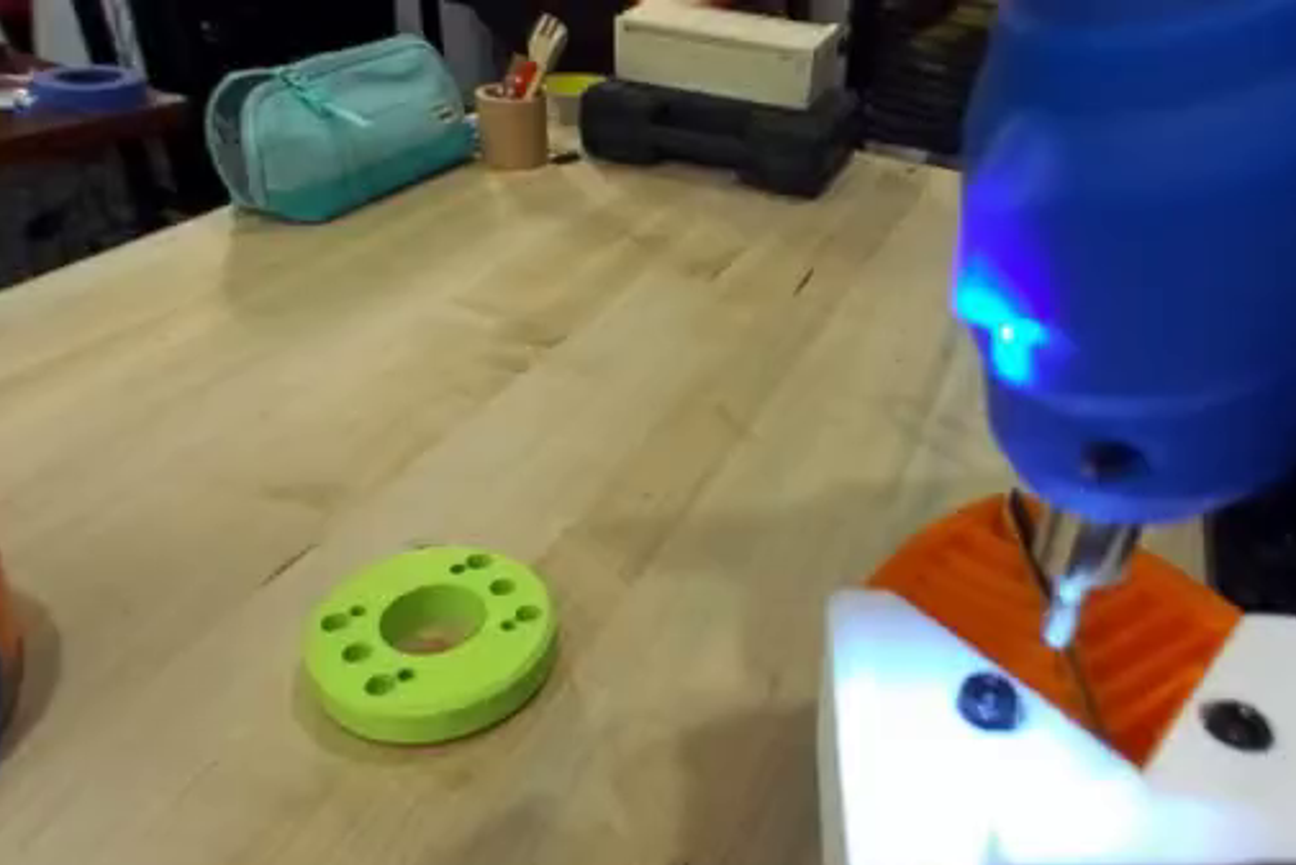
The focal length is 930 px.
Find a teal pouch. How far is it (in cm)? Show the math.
Pixel: (334, 127)
Endpoints: (322, 56), (355, 206)
Apparent size = sqrt((355 - 322)**2 + (206 - 56)**2) = 154 px
Physical size ~ 11.4 cm
Depth = focal length * physical size / apparent size = 930 * 11.4 / 154 = 68.8 cm
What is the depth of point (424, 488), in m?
0.442
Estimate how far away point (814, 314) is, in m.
0.640
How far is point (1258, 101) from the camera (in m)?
0.074
